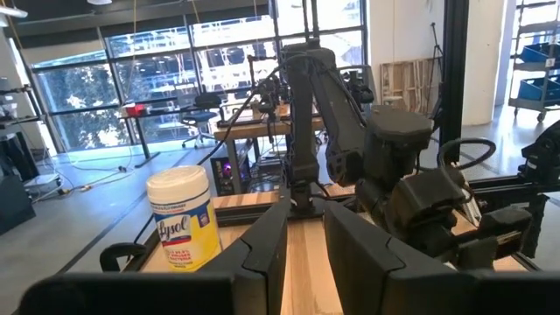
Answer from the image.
How deep is the white-lidded canister at pixel <178, 186> relative to the fingertips, in the gripper's pointing direction?
1. 16.9 centimeters
2. 32.7 centimeters
2. 32.7 centimeters
Relative to my fingertips, how far to the side is the white-lidded canister at pixel <178, 186>?
1. right by 18.3 centimeters
2. left by 18.3 centimeters
2. left by 18.3 centimeters
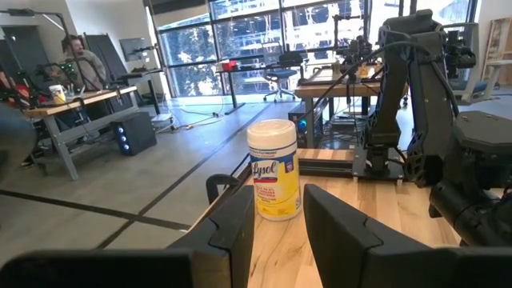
How deep is the white cap at pixel <270, 133> relative to the fingertips, in the gripper's pointing direction?
1. 133.6 centimeters
2. 22.0 centimeters
3. 40.2 centimeters
4. 73.3 centimeters
3. 40.2 centimeters
